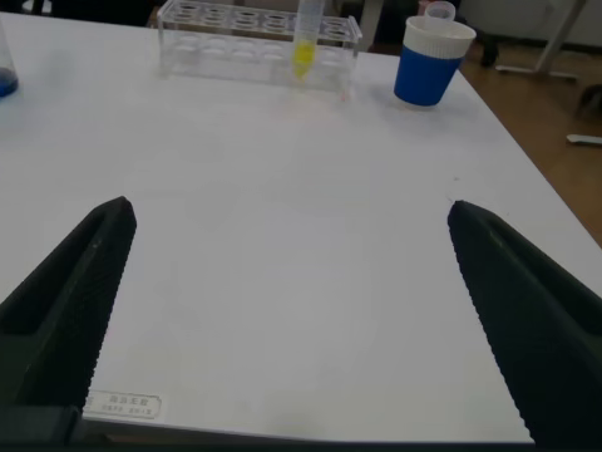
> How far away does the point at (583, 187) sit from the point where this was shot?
188.2 cm
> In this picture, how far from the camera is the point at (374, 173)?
40.5 cm
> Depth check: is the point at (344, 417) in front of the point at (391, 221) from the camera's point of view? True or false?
true
